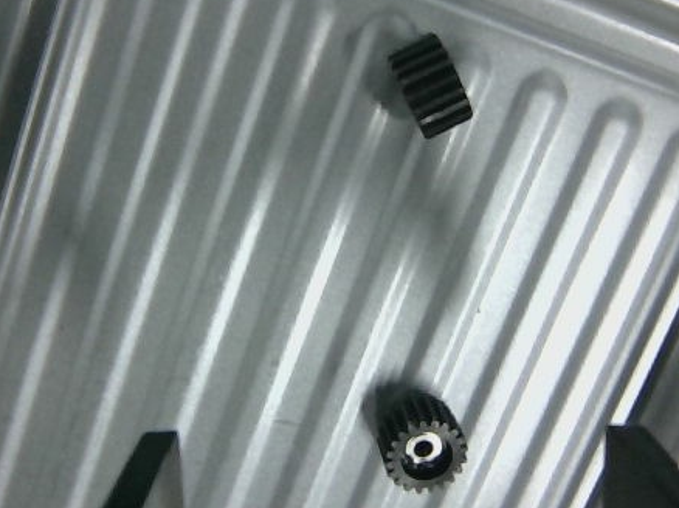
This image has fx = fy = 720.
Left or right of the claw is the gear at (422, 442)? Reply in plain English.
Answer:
In the photo, the gear at (422, 442) is found to the right of the gripper.
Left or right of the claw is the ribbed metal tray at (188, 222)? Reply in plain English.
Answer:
In the photo, the ribbed metal tray at (188, 222) is found to the left of the gripper.
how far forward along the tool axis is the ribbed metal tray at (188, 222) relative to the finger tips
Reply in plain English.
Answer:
Along where the gripper points, the separation between its tips and the ribbed metal tray at (188, 222) is 0.8 inches.
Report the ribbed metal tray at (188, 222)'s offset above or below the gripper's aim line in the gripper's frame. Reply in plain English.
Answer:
From the hand camera's perspective, the ribbed metal tray at (188, 222) is offset from the gripper centerline by 1.9 inches up.
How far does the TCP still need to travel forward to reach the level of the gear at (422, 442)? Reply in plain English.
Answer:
Only counting the approach direction, the gear at (422, 442) is forward of the fingertip plane by 0.9 inches.
